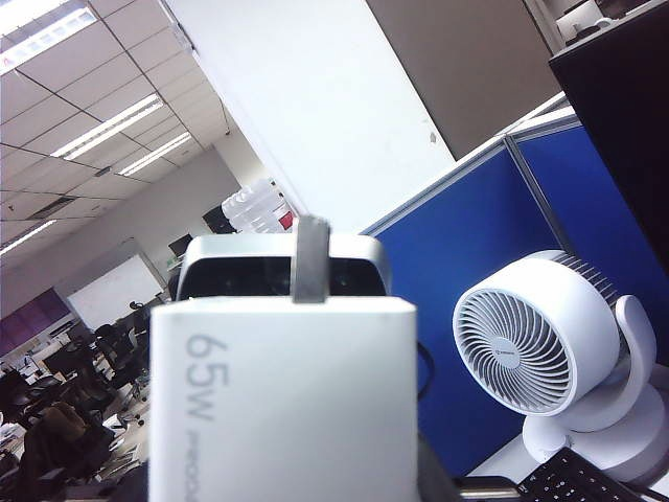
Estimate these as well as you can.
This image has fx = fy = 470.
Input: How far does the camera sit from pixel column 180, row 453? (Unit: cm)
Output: 7.6 centimeters.
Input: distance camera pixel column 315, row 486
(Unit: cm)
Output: 7.8 centimeters.
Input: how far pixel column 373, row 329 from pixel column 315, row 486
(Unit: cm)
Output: 2.7 centimeters.
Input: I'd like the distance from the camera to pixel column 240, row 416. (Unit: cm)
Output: 7.7 centimeters.
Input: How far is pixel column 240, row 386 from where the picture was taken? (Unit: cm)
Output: 7.7 centimeters.
